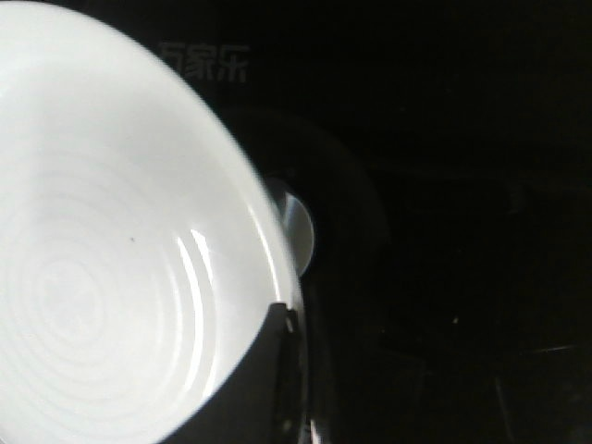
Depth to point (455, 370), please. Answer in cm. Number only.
16.1
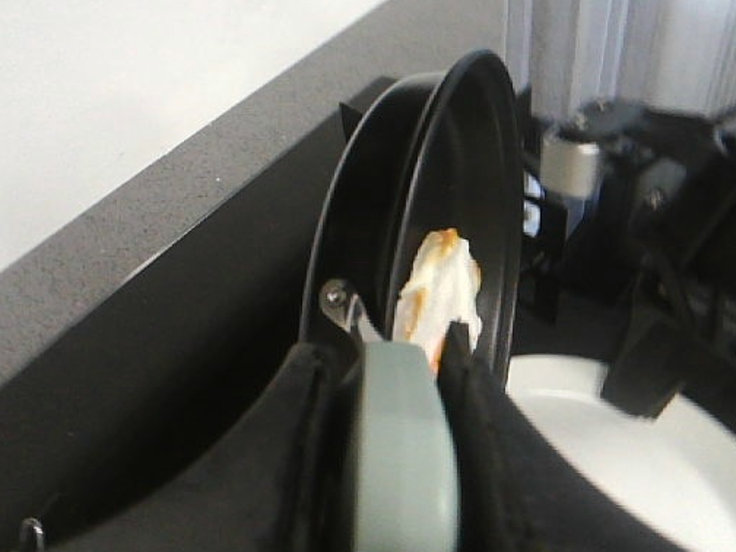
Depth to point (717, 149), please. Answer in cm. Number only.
28.6
